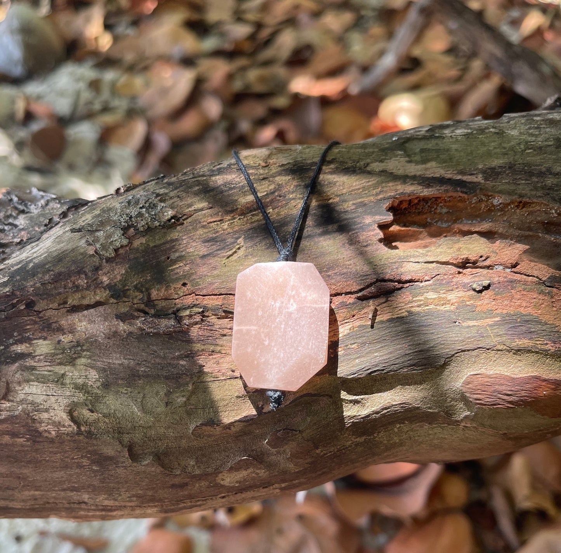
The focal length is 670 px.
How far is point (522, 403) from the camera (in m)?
0.17
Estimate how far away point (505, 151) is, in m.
0.19
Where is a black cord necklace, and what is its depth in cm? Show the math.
Pixel: (281, 310)
Endpoints: (272, 406), (330, 143)
Size in pixels = √((330 − 272)² + (406 − 143)²) = 269 px
Actual size ≈ 7.2 cm
Depth = focal length × actual size ÷ size in pixels = 670 × 7.2 ÷ 269 = 17.9 cm
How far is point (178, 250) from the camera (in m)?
0.19
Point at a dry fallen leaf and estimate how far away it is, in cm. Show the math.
Pixel: (389, 496)
Endpoints: (339, 509), (439, 474)
Size in pixels = √((439 − 339)² + (509 − 474)²) = 106 px
Actual size ≈ 4.4 cm
Depth = focal length × actual size ÷ size in pixels = 670 × 4.4 ÷ 106 = 27.8 cm
